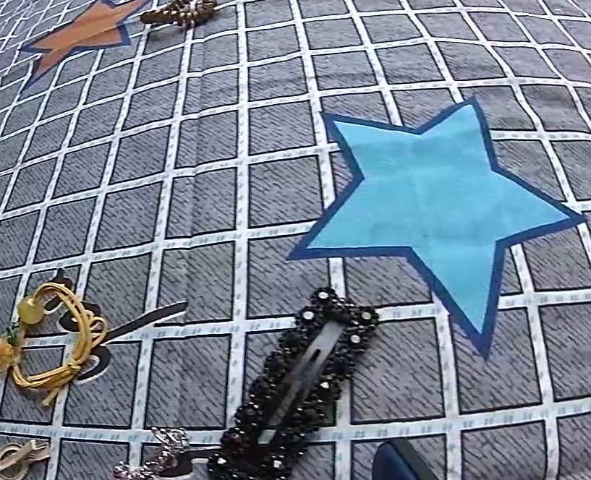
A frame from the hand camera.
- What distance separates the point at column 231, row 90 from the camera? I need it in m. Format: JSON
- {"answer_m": 0.251}
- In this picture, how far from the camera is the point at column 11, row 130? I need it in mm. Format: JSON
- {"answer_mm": 284}
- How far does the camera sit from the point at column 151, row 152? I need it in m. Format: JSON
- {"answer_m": 0.233}
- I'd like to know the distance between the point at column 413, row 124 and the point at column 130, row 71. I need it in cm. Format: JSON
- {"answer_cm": 19.7}
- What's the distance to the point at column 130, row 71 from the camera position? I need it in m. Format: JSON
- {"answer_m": 0.288}
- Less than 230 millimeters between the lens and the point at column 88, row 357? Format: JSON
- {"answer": true}
